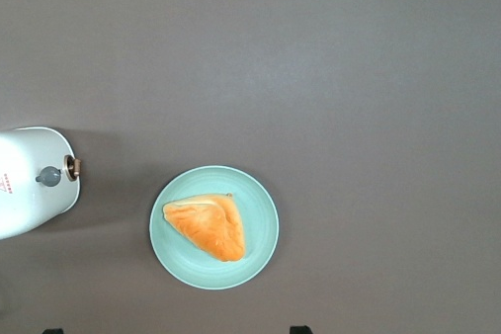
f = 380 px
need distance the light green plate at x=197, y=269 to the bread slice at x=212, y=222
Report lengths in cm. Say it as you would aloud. nine centimetres
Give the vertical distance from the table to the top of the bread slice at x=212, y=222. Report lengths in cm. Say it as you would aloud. four centimetres
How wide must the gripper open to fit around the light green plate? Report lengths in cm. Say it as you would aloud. twenty centimetres
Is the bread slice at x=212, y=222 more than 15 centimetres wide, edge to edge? no
